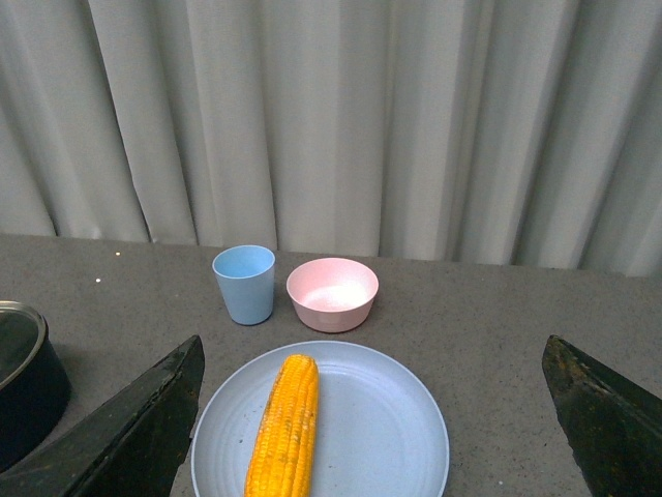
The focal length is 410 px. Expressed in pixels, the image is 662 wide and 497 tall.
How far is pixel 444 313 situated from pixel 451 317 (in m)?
0.012

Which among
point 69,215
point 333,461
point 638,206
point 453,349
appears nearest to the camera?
point 333,461

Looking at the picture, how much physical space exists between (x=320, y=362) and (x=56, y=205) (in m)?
0.579

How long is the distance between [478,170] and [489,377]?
32.2 centimetres

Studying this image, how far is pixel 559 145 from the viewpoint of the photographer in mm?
592

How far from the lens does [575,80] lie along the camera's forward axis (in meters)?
0.547

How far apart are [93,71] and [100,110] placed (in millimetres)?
53

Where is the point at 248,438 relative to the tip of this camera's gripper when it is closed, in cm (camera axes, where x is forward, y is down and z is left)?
(28.7, 15.2, 8.6)

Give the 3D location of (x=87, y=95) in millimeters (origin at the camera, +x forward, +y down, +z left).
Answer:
(590, -228, 353)

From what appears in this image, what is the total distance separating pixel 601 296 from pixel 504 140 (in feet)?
0.866

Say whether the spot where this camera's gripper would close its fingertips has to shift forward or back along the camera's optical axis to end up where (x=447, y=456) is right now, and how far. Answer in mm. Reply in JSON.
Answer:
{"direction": "forward", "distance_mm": 241}

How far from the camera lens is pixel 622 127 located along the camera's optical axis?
0.544 metres

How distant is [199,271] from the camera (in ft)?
2.110

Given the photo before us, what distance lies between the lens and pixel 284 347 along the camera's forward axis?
1.493ft

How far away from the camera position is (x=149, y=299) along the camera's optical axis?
587 millimetres

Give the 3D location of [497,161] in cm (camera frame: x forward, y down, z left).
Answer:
(60.4, -13.6, -24.3)

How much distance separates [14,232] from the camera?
2.491 feet

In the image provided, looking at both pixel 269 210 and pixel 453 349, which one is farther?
pixel 269 210

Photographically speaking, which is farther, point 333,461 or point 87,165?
point 87,165

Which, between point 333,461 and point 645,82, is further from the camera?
point 645,82

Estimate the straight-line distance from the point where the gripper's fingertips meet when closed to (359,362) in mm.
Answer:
366

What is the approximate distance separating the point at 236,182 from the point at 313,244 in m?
0.161

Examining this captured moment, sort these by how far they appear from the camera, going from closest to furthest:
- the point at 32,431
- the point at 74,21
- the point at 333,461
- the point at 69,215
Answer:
1. the point at 333,461
2. the point at 32,431
3. the point at 74,21
4. the point at 69,215

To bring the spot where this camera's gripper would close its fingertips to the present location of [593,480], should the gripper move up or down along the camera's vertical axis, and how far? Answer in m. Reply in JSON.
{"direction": "down", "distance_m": 0.024}

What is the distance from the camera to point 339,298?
1.900 ft

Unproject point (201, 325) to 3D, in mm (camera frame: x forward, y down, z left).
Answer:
(538, 94, 170)

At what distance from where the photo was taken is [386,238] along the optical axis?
699 mm
